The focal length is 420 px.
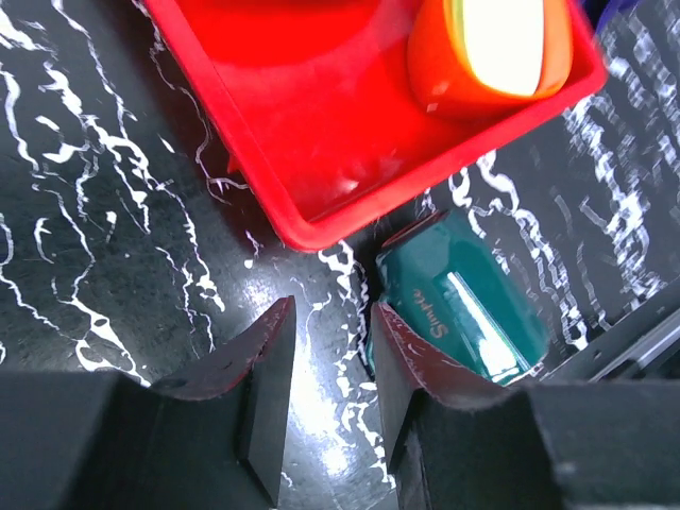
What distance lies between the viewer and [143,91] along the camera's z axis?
275mm

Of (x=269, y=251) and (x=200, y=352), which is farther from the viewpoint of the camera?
(x=269, y=251)

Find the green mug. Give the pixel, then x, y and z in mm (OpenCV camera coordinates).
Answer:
(462,307), at (74, 30, 254)

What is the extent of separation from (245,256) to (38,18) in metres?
0.20

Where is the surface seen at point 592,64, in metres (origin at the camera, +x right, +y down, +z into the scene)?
(0.191, -0.149, 0.313)

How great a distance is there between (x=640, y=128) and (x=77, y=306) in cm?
55.0

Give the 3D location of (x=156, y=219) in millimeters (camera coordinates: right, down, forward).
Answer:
(-120, -26, 269)

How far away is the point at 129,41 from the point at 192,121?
0.07m

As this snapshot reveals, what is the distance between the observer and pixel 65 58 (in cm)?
26.0

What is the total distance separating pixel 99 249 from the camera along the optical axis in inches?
10.06

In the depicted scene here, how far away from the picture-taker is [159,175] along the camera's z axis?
0.27 meters

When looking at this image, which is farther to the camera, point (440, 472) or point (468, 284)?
point (468, 284)

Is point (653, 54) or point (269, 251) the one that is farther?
point (653, 54)

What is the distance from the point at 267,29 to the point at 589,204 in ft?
1.10

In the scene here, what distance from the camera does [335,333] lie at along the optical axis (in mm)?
302

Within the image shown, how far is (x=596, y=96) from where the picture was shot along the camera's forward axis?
0.43 meters

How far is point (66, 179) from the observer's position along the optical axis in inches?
9.98

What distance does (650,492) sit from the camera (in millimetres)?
29
